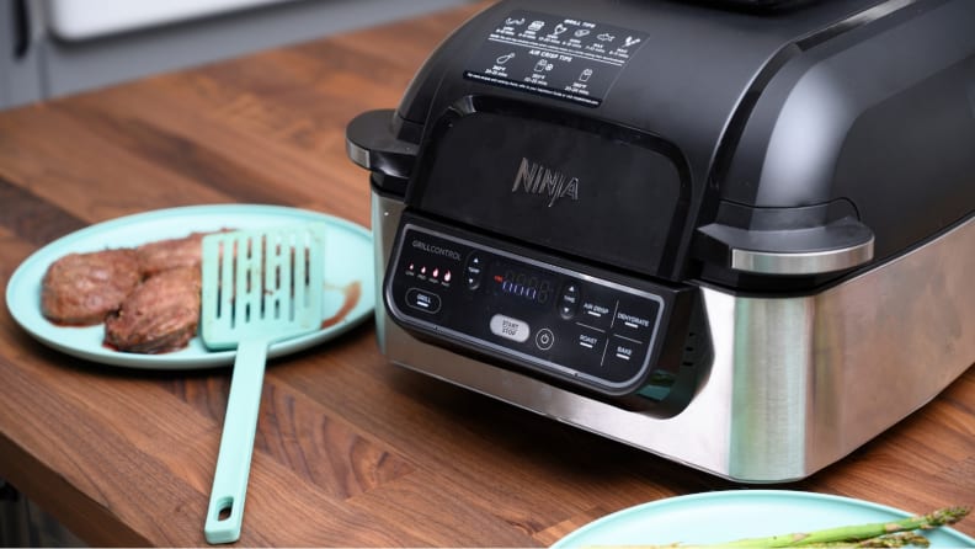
closer to camera: the mint green plate near (180, 223) or the grill control panel? Answer in a sentence.
=> It looks like the grill control panel is nearer.
Looking at this photo, what's the depth of the spatula handle, in m? A rough figure will do. Answer in a sentence.
=> It's about 1.3 m away.
What's the distance from my viewpoint to the appliance base, in m? A rough figure will do. Tell me briefly.
=> About 1.2 m from the camera.
please estimate depth for the point at (369, 85)
Measure in m. A rough figure will do. Answer in a sentence.
=> It's 1.9 m away.
